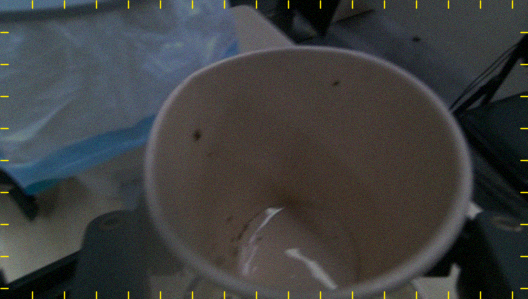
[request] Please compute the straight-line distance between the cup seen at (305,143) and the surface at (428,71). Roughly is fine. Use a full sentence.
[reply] Taking depth into account, the cup seen at (305,143) and the surface at (428,71) are 74 inches apart.
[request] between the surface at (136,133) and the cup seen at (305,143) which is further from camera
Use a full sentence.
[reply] Between the surface at (136,133) and the cup seen at (305,143), the more distant from the lens is the surface at (136,133).
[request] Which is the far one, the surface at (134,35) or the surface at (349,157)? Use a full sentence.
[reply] Between the surface at (134,35) and the surface at (349,157), the one lying at greater depth is the surface at (134,35).
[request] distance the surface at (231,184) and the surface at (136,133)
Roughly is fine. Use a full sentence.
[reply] The actual distance between the surface at (231,184) and the surface at (136,133) is close to 4 inches.
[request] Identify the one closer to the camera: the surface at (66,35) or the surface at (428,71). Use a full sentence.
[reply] In the depth comparison of the surface at (66,35) and the surface at (428,71), the closer one is the surface at (66,35).
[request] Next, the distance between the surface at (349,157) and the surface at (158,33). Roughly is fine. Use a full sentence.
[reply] Taking depth into account, the surface at (349,157) and the surface at (158,33) are 5 inches apart.
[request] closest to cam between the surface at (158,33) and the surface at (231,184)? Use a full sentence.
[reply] Between the surface at (231,184) and the surface at (158,33), the nearer to the camera turns out to be the surface at (231,184).
